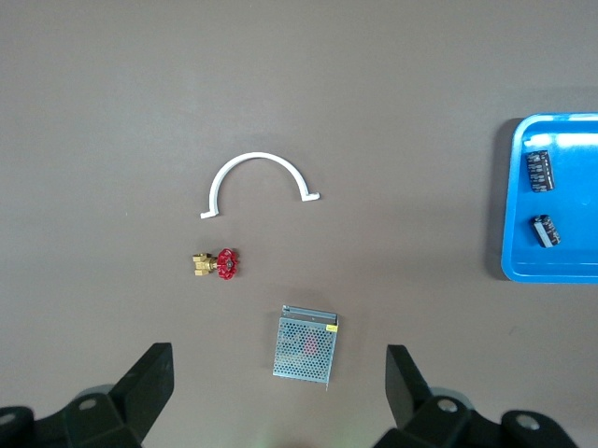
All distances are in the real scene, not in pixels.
Quick check: how far is point (306,392) from point (506,233)? Tell me briefly.
44.4 cm

Please compute the straight-line distance between point (71,147) and point (227,387). Tell me briefly.
approx 51.2 cm

How far does the camera sit from point (38,134)? Tell me briefly.
61.7 cm, roughly.

Checking: how far is point (297,334) from point (38,134)? Tell me briefly.
They're about 56.3 cm apart.

distance from camera to point (18,125)? Tell me briefly.
It's roughly 61.6 cm from the lens.

How far is point (71,147) from me, looking through this camera? Tell me briefly.
I'd say 61.8 cm.

What is the depth value of point (297,334)? Tell me briefly.
Roughly 62.5 cm.

What is the distance between the camera and point (227,387)? Tell me briefly.
The camera is 67.9 cm from point (227,387).

